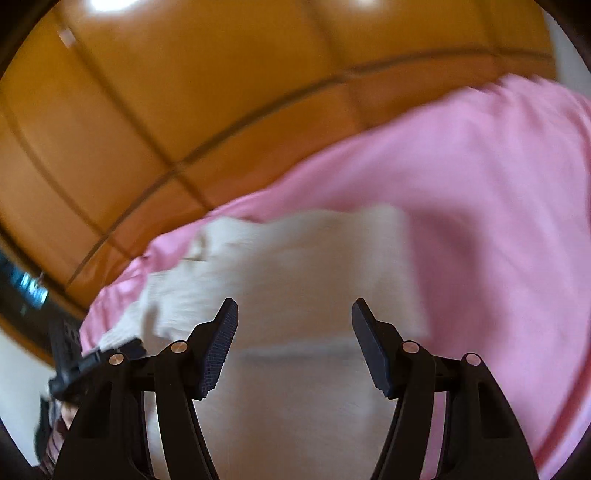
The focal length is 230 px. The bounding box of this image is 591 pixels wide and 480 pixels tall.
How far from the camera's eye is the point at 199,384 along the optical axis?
0.206ft

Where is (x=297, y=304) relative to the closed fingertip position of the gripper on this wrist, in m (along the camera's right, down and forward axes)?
(0.002, 0.023, 0.095)

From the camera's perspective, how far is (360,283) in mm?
213

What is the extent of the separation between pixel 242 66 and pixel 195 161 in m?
0.216

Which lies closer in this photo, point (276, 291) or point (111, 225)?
point (276, 291)

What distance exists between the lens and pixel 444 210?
0.217 m

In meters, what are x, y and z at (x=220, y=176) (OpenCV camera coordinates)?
(-0.158, -0.146, 0.450)

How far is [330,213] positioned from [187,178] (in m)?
0.342

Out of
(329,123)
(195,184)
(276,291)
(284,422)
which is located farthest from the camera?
(195,184)

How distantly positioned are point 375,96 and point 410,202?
24.3 cm

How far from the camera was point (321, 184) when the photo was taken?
34.4cm

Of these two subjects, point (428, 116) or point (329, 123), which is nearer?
point (428, 116)

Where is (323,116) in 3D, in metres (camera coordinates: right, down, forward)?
(0.054, -0.239, 0.371)

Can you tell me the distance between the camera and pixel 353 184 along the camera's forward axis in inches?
12.16

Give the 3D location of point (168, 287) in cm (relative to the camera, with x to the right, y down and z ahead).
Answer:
(-22.5, 7.6, 35.7)

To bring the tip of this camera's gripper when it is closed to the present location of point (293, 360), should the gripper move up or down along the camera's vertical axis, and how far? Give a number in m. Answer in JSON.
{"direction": "down", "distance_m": 0.073}

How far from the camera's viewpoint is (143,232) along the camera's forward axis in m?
0.534

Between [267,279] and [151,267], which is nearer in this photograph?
[267,279]

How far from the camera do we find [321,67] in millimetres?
299

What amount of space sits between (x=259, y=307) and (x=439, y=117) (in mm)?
394

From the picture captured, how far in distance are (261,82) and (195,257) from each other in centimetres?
32.5

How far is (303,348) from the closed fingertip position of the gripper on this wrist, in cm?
9.1

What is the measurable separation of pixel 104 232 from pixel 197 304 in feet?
1.652

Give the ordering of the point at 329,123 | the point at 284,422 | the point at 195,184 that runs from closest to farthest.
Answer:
the point at 284,422
the point at 329,123
the point at 195,184

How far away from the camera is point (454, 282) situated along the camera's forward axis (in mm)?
171

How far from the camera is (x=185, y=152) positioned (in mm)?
399

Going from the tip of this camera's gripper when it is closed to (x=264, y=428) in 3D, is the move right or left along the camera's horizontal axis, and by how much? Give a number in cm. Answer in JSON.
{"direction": "left", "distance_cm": 3.0}
